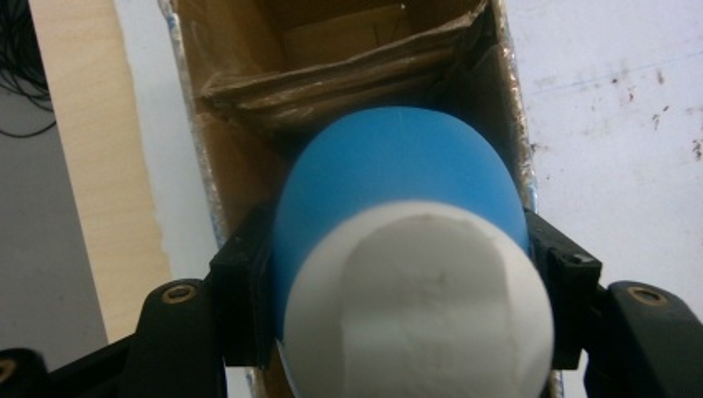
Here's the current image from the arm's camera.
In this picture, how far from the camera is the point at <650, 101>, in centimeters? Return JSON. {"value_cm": 26.4}
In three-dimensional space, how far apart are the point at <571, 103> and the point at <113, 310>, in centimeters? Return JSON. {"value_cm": 42.4}
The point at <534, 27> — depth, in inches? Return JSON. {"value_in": 10.6}
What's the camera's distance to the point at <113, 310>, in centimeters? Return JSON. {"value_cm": 32.6}
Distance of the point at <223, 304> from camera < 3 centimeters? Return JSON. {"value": false}
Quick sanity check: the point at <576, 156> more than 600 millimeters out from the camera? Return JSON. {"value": false}
